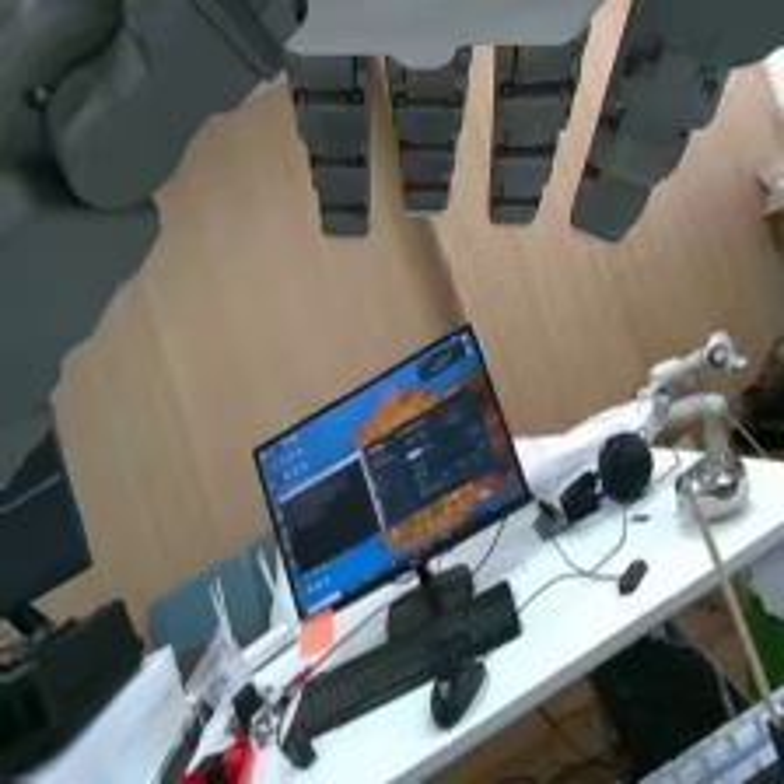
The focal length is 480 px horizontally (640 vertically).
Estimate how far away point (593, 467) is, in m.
1.136
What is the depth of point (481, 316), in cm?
261.9
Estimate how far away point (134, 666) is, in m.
1.141
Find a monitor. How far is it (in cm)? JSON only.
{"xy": [411, 463], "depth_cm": 106.3}
